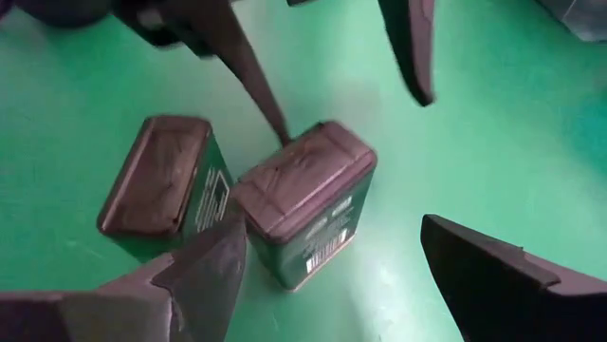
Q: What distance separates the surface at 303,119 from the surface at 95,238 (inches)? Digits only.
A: 6.5
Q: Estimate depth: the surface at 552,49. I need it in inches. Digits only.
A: 11.5
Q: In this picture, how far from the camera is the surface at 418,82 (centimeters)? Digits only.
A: 16.1
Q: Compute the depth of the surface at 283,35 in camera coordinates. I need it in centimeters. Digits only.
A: 31.3
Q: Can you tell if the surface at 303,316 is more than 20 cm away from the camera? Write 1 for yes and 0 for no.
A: 0
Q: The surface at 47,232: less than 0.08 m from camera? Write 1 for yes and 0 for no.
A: 0
